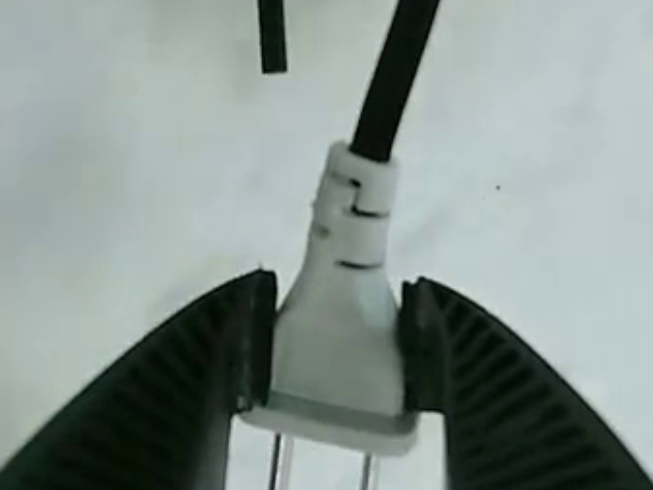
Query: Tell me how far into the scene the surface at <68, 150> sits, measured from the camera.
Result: 18.2 cm or so.
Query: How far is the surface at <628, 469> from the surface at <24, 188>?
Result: My estimate is 13.7 cm.
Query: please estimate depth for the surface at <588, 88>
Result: Maybe 17.9 cm.
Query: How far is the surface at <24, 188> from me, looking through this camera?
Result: Depth: 18.5 cm.
